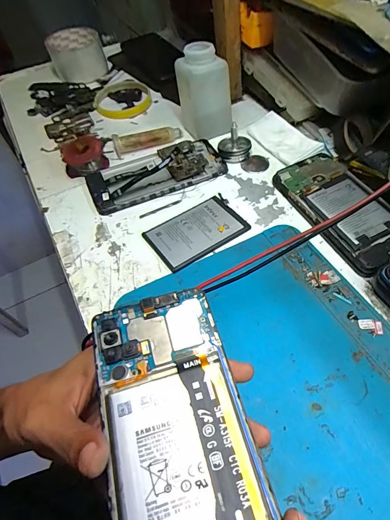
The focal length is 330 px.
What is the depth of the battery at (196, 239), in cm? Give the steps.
Edge pixels: (156, 254), (234, 211)
Physical span ≈ 9.3 cm
Span in pixels = √((234 - 156)² + (254 - 211)²) = 89 px
Distance = focal length · physical span / span in pixels = 330 · 9.3 / 89 = 34.5 cm
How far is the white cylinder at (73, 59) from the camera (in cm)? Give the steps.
Edge pixels: (68, 28), (87, 84)
Physical span ≈ 9.6 cm
Span in pixels = √((87 - 68)² + (84 - 28)²) = 59 px
Distance = focal length · physical span / span in pixels = 330 · 9.6 / 59 = 53.7 cm
